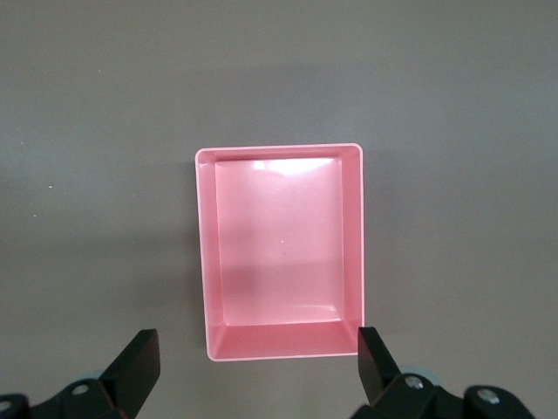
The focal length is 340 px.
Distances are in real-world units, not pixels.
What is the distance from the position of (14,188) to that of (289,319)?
1.743 ft

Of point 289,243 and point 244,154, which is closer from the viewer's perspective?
point 244,154

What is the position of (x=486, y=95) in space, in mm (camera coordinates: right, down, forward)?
(352, -198, 573)

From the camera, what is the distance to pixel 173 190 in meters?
0.58

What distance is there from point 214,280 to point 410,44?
0.51 meters

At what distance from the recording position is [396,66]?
566 mm

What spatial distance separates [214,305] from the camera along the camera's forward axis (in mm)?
552

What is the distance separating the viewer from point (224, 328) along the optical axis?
59.7 cm

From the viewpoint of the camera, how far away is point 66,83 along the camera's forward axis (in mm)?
559

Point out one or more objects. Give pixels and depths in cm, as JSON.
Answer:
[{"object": "pink bin", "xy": [279, 236], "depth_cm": 59.4}]

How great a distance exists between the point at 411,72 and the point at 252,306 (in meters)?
0.49

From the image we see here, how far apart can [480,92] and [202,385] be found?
28.18 inches

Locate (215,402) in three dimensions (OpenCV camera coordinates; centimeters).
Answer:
(-12.1, 35.6, 62.2)

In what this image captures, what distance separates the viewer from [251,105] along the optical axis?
0.57m

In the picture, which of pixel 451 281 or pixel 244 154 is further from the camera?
pixel 451 281

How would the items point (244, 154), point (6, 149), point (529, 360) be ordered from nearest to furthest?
point (244, 154) → point (6, 149) → point (529, 360)

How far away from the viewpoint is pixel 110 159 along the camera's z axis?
22.58 inches

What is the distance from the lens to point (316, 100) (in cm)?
57.0
